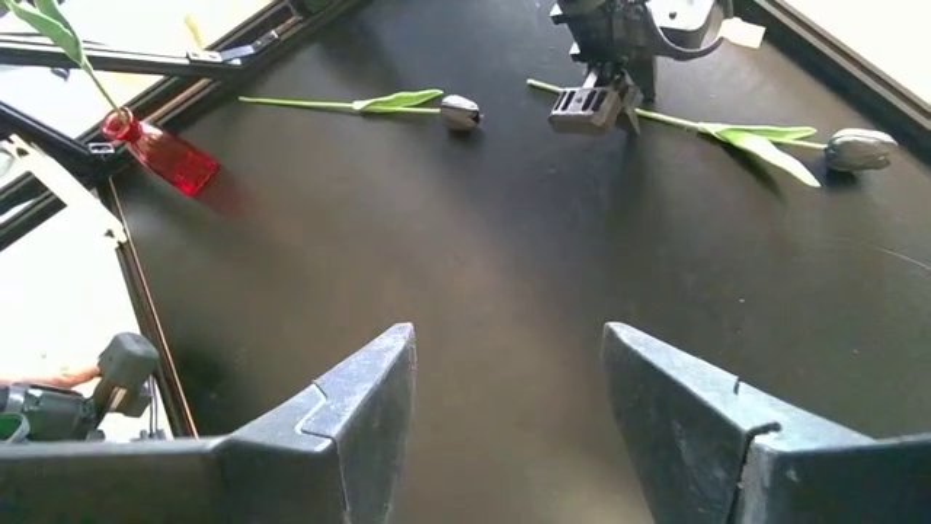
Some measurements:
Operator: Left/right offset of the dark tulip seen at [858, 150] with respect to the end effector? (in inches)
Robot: About 12.4 in to the right, I think.
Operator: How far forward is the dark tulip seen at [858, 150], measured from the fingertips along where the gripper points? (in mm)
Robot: 310 mm ahead.
